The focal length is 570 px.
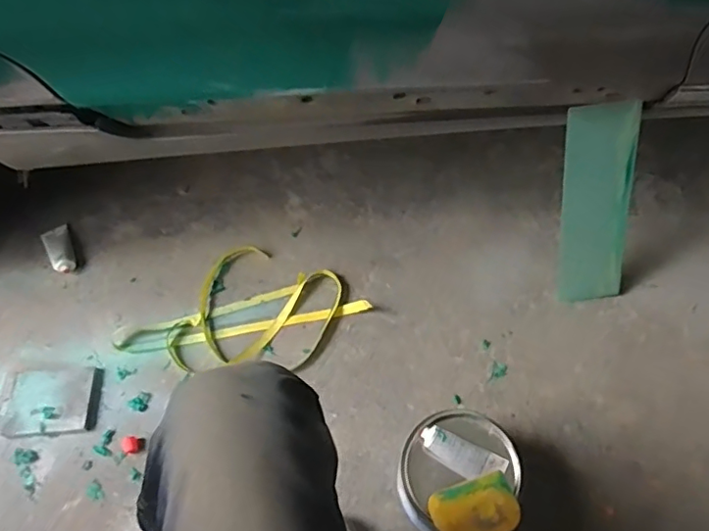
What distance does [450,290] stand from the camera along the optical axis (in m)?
0.915

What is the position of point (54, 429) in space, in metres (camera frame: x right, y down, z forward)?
(-0.427, 0.234, 0.813)

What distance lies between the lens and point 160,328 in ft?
2.945

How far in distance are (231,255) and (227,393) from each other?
23.76 inches

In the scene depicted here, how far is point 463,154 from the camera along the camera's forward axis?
107.1 cm

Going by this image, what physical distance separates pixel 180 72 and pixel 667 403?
0.795 m

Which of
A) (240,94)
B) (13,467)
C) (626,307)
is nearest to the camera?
(240,94)

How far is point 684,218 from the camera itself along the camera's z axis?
994 mm

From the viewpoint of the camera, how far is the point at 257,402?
1.247 ft

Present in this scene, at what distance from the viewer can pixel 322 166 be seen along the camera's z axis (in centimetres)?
106.4

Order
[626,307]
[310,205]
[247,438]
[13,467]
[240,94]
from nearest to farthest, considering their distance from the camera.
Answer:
[247,438]
[240,94]
[13,467]
[626,307]
[310,205]

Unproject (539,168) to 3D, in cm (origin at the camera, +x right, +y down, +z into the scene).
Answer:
(34.8, -18.1, 105.6)

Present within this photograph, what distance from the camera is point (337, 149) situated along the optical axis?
108.3 cm

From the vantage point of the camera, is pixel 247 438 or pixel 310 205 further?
pixel 310 205

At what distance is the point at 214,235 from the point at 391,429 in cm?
45.1

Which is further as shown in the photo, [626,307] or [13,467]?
[626,307]

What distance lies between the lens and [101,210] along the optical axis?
1.009 metres

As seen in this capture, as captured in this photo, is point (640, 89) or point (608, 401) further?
point (608, 401)

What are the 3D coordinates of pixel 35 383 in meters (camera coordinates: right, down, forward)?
(-0.470, 0.175, 0.844)

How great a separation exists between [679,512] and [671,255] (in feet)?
1.370

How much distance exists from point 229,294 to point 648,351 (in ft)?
2.166

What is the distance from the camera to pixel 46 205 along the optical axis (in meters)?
0.989

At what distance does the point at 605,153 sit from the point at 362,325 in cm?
43.5
